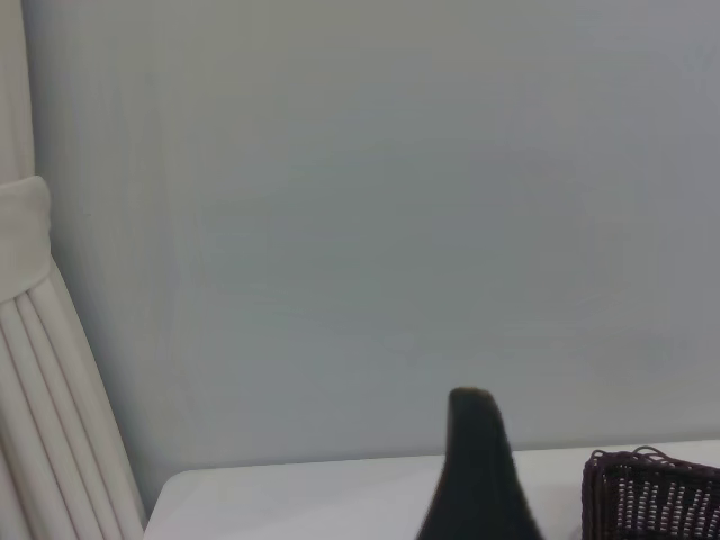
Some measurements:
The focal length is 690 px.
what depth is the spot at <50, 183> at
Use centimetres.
The depth is 74.4 cm.

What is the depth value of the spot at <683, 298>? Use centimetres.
Estimated at 78.4 cm.

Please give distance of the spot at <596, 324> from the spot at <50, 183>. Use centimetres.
Somewhere around 62.6 cm.

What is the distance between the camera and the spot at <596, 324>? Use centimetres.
Roughly 80.1 cm.

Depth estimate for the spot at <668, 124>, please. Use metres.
Depth: 0.708 m.

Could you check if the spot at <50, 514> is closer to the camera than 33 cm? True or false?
false

